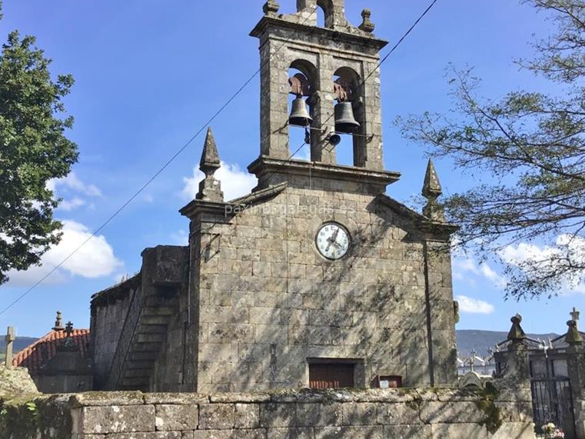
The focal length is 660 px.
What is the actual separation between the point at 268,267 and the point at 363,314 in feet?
8.26

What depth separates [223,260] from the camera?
1408 cm

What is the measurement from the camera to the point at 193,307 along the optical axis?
1383 centimetres

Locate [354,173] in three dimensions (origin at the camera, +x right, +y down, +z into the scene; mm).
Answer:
(1490, -1105, 15671)

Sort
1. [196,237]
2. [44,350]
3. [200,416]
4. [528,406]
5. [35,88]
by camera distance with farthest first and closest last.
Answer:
1. [44,350]
2. [35,88]
3. [196,237]
4. [528,406]
5. [200,416]

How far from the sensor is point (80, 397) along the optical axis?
7656mm

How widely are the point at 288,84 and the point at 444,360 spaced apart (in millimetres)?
7511

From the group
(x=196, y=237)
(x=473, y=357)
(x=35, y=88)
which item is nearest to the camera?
(x=196, y=237)

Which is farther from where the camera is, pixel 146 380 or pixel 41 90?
pixel 41 90

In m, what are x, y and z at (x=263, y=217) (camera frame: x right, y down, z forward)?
(-0.65, -0.05, 14.68)

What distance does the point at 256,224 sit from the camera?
47.8 feet

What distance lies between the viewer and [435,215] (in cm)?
1594

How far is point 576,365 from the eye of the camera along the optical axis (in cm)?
1268

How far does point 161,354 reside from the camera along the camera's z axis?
15.8 m

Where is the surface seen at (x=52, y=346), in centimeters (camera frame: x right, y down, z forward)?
(-899, 475, 2463)

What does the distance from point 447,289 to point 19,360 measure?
15.5 metres

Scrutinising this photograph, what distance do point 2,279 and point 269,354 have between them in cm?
1116

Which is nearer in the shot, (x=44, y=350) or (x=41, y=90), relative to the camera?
(x=41, y=90)

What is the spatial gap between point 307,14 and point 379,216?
206 inches

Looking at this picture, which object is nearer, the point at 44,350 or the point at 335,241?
the point at 335,241

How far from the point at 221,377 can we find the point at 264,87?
6738mm

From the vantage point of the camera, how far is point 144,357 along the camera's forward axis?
16118 millimetres

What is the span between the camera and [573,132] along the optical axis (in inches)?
432
